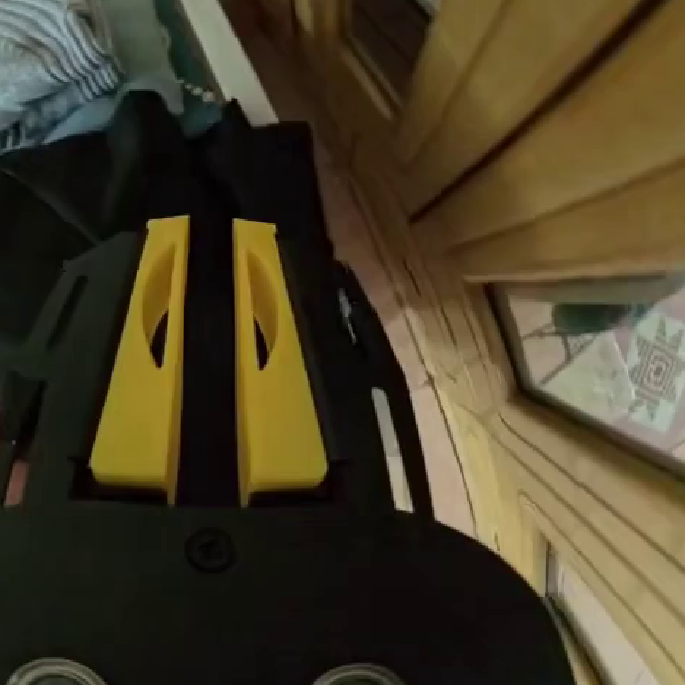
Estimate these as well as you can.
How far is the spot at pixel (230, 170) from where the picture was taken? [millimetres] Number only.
291

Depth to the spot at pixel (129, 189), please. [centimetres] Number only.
28.2

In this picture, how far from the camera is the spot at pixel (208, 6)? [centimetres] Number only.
26.6

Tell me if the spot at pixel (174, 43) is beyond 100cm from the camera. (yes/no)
no

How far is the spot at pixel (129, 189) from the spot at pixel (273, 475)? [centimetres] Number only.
30.4

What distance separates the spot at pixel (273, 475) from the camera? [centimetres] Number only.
6.7

